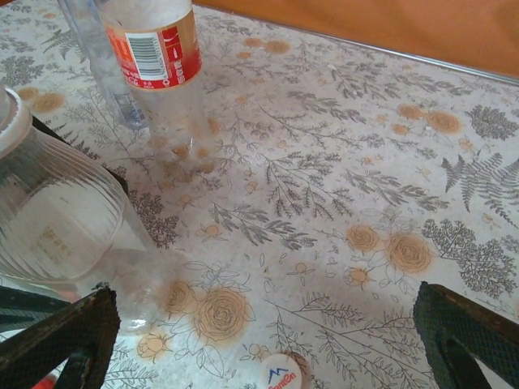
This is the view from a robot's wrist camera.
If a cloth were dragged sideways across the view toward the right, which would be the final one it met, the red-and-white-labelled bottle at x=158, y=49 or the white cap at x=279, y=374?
the white cap
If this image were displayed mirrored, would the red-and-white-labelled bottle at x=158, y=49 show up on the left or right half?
right
